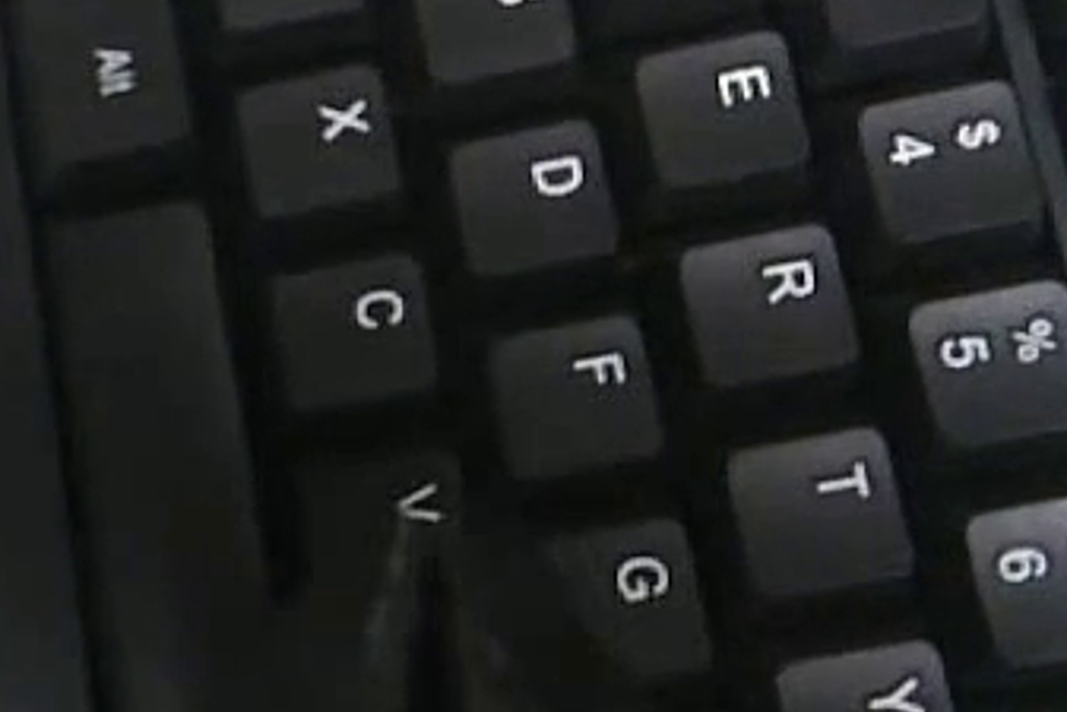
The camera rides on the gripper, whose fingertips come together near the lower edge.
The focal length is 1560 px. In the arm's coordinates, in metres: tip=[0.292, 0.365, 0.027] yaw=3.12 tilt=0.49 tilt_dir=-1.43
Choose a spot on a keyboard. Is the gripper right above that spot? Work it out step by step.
Keyboard: pixel (688, 61)
Spot straight below the gripper: (441, 671)
Error right in the image ≈ 0.023 m
Error up in the image ≈ 0.057 m
Image right, in the arm's axes = (cos(yaw), sin(yaw)) = (cos(3.12), sin(3.12)) = (-1.000, 0.022)
Image up, in the arm's axes = (-sin(yaw), cos(yaw)) = (-0.022, -1.000)
Move = error right × image right + error up × image up = 0.023 × (-1.000, 0.022) + 0.057 × (-0.022, -1.000) = (-0.024, -0.056) m
Target = tip + move = (0.292, 0.365) + (-0.024, -0.056) = (0.268, 0.309) m
Length of the move = √((-0.024)² + (-0.056)²) = 0.061 m
Lined up (within 0.02 m)? 0.061 ≥ 0.02, so no
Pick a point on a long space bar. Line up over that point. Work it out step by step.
Long space bar: pixel (147, 374)
Spot straight below the gripper: (441, 671)
Error right in the image ≈ -0.029 m
Error up in the image ≈ 0.026 m
Image right, in the arm's axes = (cos(yaw), sin(yaw)) = (cos(3.12), sin(3.12)) = (-1.000, 0.022)
Image up, in the arm's axes = (-sin(yaw), cos(yaw)) = (-0.022, -1.000)
Move = error right × image right + error up × image up = -0.029 × (-1.000, 0.022) + 0.026 × (-0.022, -1.000) = (0.028, -0.027) m
Target = tip + move = (0.292, 0.365) + (0.028, -0.027) = (0.320, 0.338) m
Length of the move = √(0.028² + (-0.027)²) = 0.039 m
Lined up before moving (within 0.02 m)? 0.039 ≥ 0.02, so no
